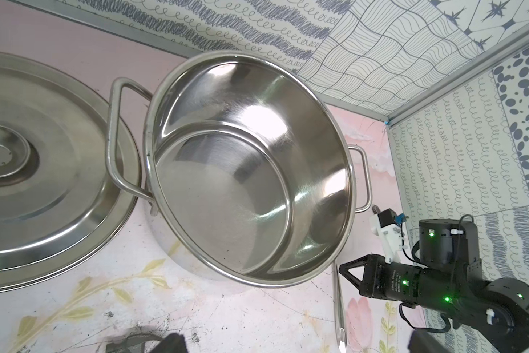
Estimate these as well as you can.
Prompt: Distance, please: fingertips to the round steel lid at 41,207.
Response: approximately 35.0 centimetres

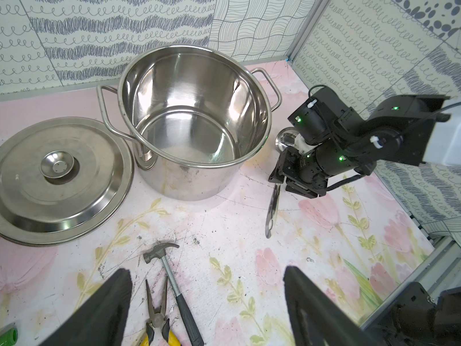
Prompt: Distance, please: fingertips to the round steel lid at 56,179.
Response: approximately 40.1 centimetres

